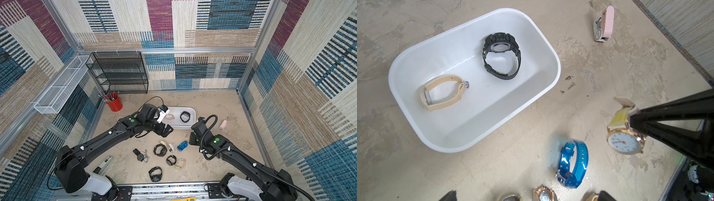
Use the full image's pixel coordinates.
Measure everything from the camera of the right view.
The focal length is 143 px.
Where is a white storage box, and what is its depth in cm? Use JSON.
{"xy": [472, 116], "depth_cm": 26.1}
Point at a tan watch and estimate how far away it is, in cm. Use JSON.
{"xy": [441, 92], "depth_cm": 25.9}
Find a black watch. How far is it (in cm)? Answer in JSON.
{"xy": [502, 56], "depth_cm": 29.9}
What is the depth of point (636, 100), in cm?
34.2
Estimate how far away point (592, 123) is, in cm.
30.5
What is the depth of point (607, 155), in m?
0.295
